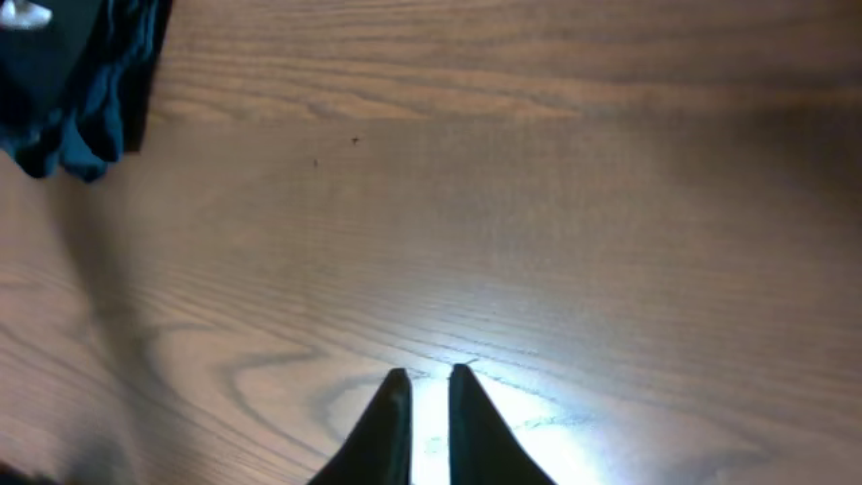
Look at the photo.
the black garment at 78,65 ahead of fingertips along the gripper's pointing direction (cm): 31.8
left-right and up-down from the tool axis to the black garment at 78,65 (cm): left 29.5, up 5.4
